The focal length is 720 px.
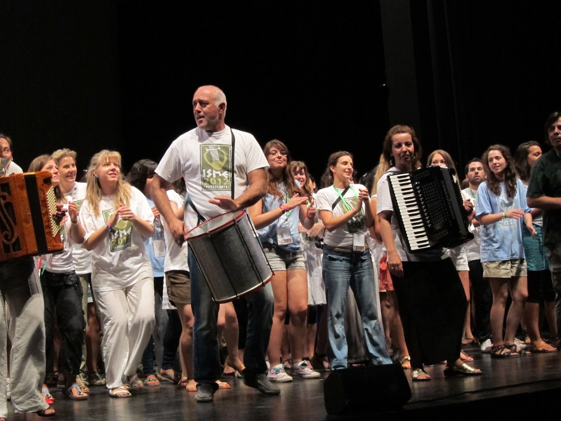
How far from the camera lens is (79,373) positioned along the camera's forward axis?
5512 millimetres

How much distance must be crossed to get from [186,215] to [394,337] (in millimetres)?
2297

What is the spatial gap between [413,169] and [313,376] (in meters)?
1.73

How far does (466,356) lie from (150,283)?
8.12ft

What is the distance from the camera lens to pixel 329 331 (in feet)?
17.4

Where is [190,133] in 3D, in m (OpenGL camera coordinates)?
(-0.54, 0.46, -4.30)

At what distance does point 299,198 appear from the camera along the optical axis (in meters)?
5.06

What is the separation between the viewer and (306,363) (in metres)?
5.49

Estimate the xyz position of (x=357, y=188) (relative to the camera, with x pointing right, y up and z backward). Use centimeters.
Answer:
(61, 17, -569)

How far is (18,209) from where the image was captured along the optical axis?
12.1ft

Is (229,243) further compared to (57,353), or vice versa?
(57,353)

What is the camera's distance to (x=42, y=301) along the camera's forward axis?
3.88 m

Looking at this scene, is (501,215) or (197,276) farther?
(501,215)

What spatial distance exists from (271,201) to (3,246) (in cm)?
223

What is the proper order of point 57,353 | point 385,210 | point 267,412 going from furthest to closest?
1. point 57,353
2. point 385,210
3. point 267,412

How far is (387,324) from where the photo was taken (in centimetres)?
652

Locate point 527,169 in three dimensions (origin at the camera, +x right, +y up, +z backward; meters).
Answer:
(2.22, 0.37, -6.46)

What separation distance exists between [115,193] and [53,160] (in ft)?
2.25

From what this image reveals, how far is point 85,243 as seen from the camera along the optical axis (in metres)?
5.01

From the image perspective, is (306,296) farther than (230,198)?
Yes

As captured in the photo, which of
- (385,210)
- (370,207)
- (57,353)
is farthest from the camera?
(57,353)

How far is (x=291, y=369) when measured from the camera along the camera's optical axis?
5.70 meters

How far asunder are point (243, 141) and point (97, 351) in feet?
9.02
